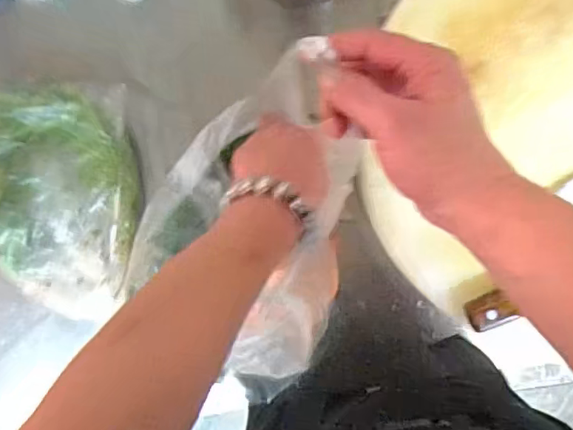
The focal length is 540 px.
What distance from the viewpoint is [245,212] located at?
39.6 centimetres

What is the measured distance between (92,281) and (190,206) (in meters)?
0.144

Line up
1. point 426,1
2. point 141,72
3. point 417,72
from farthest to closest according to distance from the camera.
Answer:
point 141,72
point 426,1
point 417,72

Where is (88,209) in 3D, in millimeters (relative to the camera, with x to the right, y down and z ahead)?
(-207, -5, 553)

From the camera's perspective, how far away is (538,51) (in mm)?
529

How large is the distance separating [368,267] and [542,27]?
29.3 cm

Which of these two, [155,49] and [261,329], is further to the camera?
[155,49]

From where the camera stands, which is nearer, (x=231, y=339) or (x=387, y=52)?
(x=387, y=52)

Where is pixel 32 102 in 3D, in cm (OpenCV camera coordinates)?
(-25.4, -11.2, 52.6)

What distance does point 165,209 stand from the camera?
0.523m

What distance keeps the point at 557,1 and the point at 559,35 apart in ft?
0.101

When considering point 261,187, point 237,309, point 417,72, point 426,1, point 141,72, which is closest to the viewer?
point 417,72

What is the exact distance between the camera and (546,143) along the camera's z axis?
22.05 inches

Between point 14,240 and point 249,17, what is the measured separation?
1.137 ft

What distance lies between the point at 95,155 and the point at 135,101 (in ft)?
0.239

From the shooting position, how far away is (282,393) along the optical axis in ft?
1.997

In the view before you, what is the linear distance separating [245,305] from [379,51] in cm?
19.3

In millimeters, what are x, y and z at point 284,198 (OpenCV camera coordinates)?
(-2, -13, 419)

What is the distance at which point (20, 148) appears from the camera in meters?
0.531

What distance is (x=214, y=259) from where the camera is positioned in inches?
13.58

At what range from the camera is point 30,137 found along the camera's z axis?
53.1cm

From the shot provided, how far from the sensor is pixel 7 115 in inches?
20.57
